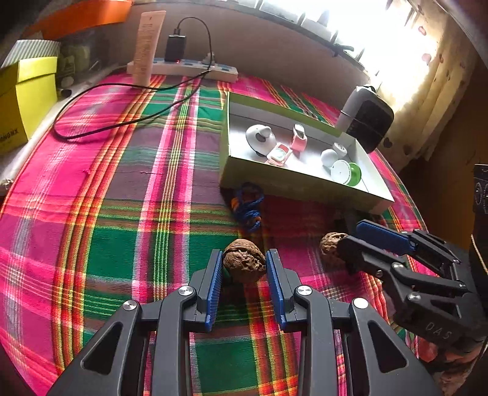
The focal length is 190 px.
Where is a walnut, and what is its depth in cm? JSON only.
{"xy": [244, 261], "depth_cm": 10.6}
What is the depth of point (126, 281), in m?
0.097
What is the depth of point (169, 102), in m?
0.229
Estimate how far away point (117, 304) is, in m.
0.086
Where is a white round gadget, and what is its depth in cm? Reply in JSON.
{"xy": [260, 136], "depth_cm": 19.6}
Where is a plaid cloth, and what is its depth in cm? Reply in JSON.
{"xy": [109, 217], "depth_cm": 11.5}
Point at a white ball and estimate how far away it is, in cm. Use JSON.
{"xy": [329, 156], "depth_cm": 23.1}
